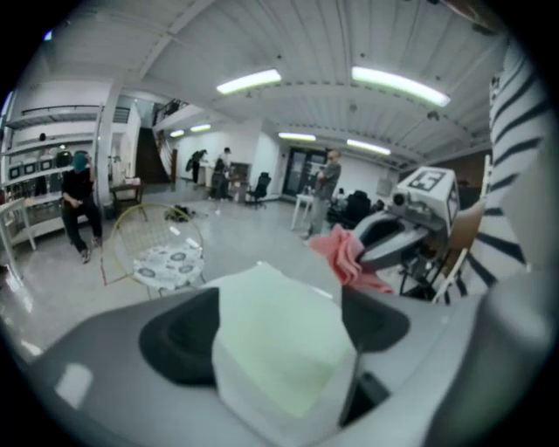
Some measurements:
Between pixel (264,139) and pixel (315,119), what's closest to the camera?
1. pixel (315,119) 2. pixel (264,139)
1
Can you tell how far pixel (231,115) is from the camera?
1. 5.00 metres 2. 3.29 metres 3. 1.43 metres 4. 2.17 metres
2
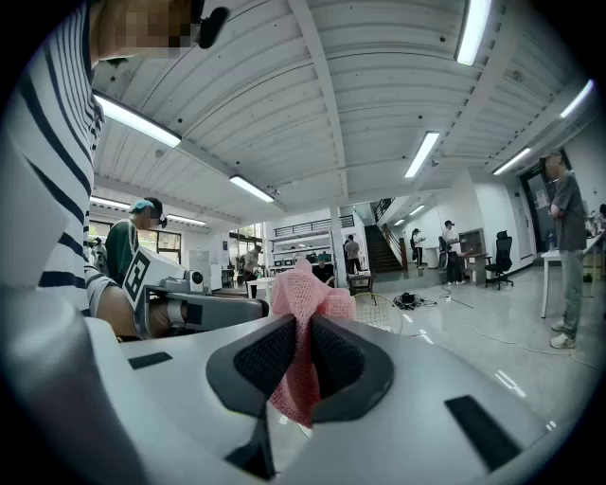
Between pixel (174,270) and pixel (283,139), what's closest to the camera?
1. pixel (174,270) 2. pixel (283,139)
1
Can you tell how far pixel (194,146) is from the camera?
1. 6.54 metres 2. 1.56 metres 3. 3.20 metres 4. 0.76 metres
2
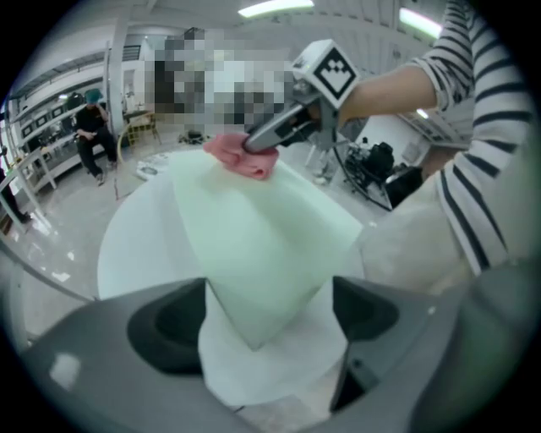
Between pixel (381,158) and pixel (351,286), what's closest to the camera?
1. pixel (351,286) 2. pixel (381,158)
1
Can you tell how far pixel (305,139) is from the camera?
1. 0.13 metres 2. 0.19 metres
2
